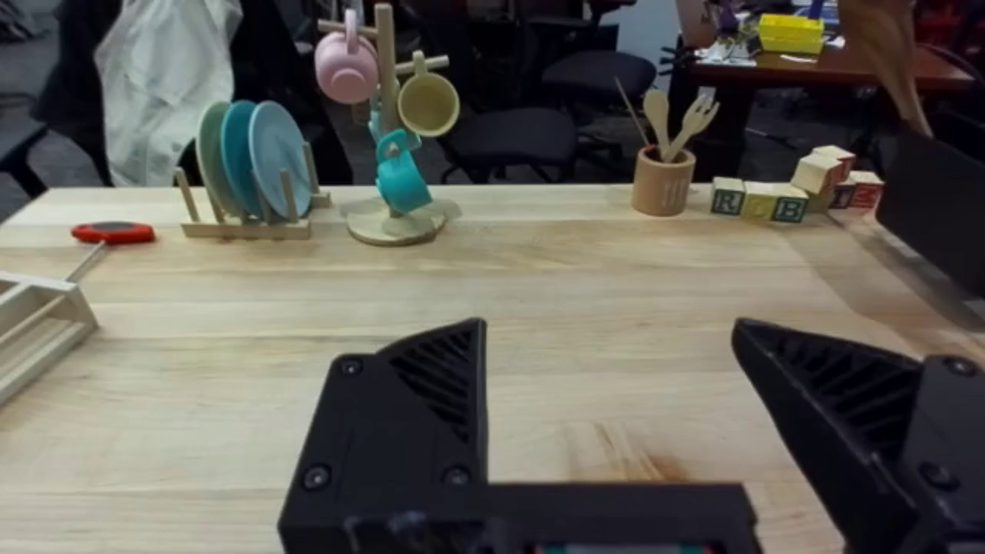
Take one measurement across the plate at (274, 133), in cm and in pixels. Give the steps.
Real size ≈ 11.5 cm
Edges: (270, 102), (286, 216)
Size in the image = √((286 - 270)² + (216 - 102)²) = 115 px
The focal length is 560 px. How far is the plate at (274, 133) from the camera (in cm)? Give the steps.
Distance from the camera = focal length · real size / size in the image = 560 · 11.5 / 115 = 56.0 cm
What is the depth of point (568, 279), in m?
0.513
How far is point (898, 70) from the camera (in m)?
0.473
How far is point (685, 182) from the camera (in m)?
0.595
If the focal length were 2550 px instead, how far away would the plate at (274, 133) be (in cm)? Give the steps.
Distance from the camera = focal length · real size / size in the image = 2550 · 11.5 / 115 = 255.0 cm
